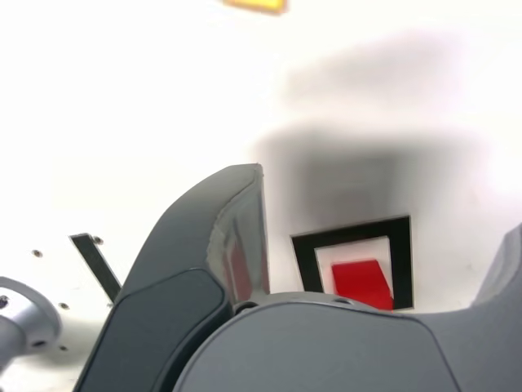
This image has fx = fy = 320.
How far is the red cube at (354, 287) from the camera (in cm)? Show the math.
True size: about 4.1 cm
Endpoints: (334, 289), (387, 284)
Size in the image = sqrt((387 - 334)^2 + (289 - 284)^2) = 53 px
Distance = focal length * true size / size in the image = 320 * 4.1 / 53 = 24.8 cm
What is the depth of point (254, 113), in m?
0.222
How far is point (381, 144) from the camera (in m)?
0.227
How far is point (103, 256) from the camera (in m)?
0.289
